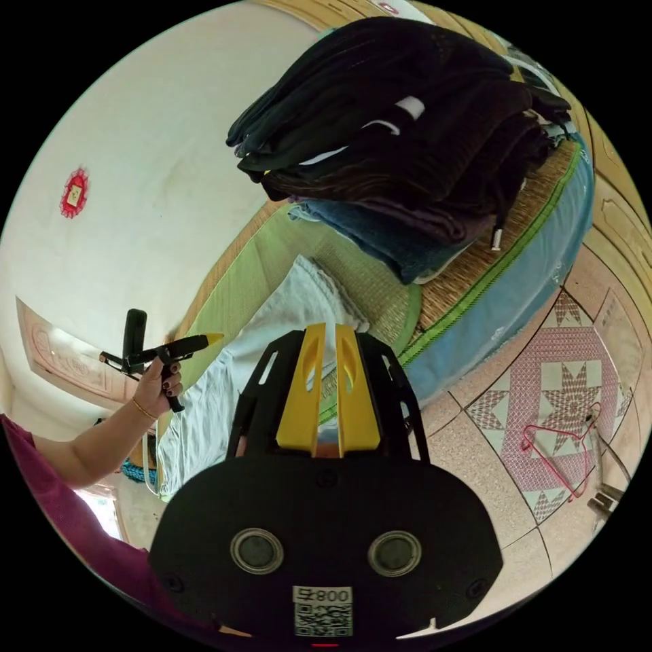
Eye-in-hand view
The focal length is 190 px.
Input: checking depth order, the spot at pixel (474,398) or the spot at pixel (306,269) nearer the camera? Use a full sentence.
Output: The spot at pixel (474,398) and the spot at pixel (306,269) differ in depth, and the closer of them is the spot at pixel (306,269).
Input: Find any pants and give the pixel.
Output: (217,393)
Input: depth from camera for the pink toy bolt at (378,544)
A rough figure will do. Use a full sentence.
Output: The camera can't see the pink toy bolt from here.
